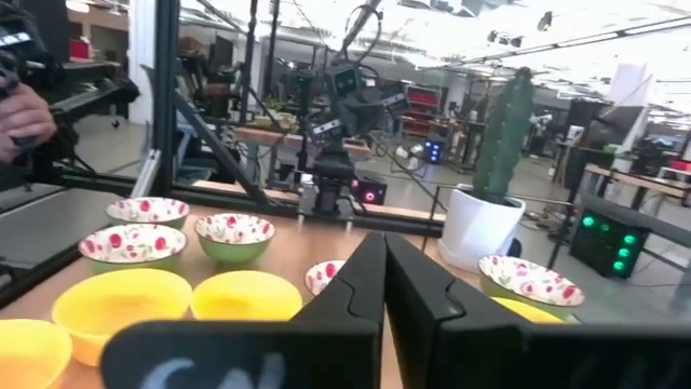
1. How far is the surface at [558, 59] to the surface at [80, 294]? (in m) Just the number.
5.720
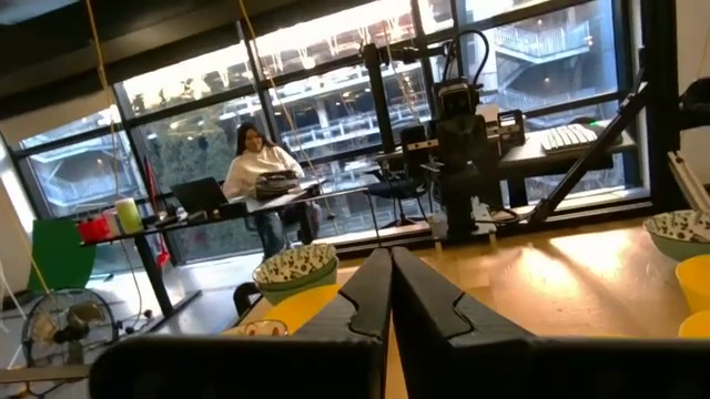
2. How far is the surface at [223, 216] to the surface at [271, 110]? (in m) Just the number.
1.503
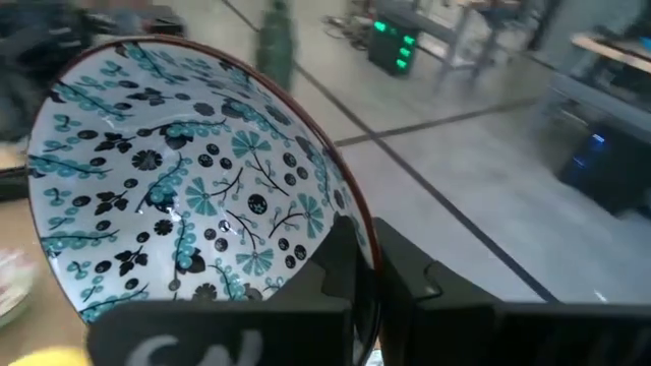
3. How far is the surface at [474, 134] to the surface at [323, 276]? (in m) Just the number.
3.026
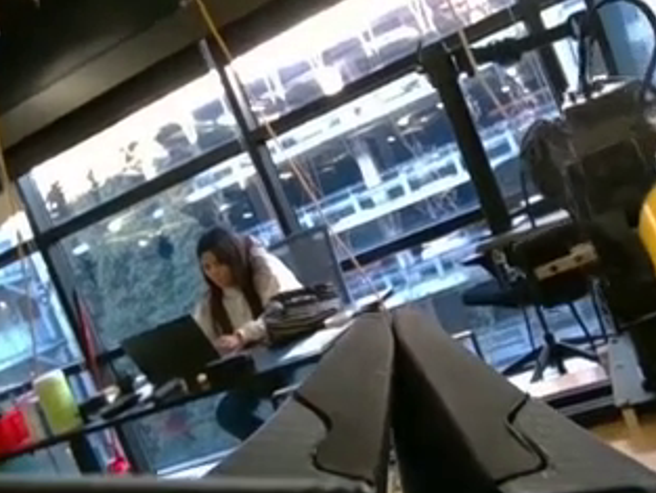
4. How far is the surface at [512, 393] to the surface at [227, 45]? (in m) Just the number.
3.430
